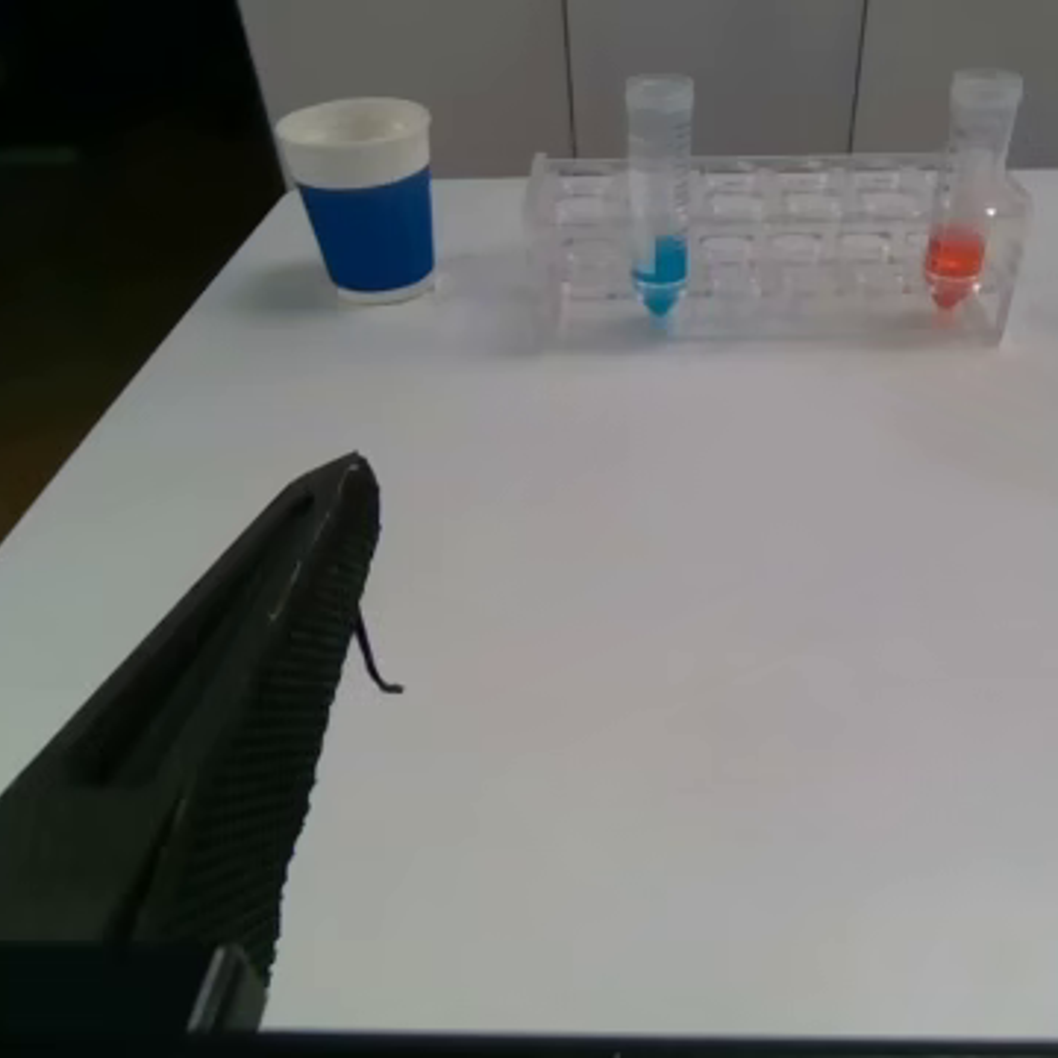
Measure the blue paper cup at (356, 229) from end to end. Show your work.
Real size ≈ 10.6 cm
Opposite edges: (351, 101), (360, 301)
Apparent size = √((360 − 351)² + (301 − 101)²) = 200 px
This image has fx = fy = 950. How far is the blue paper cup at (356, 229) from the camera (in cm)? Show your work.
Distance = focal length × real size / apparent size = 950 × 10.6 / 200 = 50.4 cm
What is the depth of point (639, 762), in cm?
29.5
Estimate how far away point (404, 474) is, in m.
0.406
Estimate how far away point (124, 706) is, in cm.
7.9
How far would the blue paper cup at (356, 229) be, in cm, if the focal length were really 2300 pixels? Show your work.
Distance = focal length × real size / apparent size = 2300 × 10.6 / 200 = 121.9 cm
